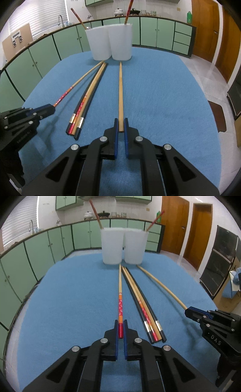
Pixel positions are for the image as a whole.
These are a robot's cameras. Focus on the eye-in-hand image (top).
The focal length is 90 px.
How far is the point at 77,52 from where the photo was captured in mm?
1403

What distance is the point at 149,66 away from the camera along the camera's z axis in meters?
0.255

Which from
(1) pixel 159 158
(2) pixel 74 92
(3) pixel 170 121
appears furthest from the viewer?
(2) pixel 74 92

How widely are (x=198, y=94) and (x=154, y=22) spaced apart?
6.360 ft

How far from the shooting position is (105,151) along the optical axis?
2.59 inches

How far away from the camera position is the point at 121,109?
0.481 feet

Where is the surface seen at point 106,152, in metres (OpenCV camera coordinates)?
(-0.011, 0.043, 0.064)

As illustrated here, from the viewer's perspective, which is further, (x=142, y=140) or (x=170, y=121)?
(x=170, y=121)

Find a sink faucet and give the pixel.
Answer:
[63, 25]

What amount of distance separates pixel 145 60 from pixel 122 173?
30.7cm

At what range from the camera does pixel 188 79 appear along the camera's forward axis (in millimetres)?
209

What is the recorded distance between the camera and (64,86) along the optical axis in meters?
0.228

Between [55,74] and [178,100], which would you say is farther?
[55,74]

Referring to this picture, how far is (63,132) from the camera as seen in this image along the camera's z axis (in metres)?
0.137

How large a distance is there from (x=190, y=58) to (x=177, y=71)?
6.666 ft

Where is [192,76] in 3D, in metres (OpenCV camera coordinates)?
(0.227, -0.070, 0.220)

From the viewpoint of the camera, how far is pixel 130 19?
142.5 centimetres

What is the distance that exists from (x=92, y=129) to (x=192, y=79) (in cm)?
28.6
